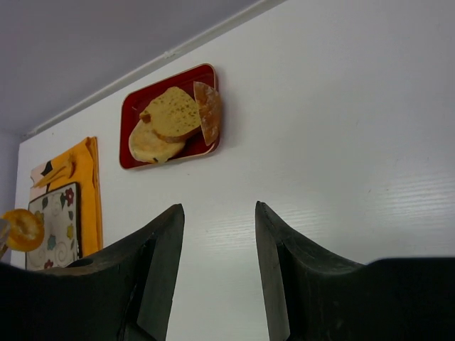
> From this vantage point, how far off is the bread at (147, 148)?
About 47.5 cm.
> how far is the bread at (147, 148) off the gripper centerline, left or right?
13.1 cm to the left.
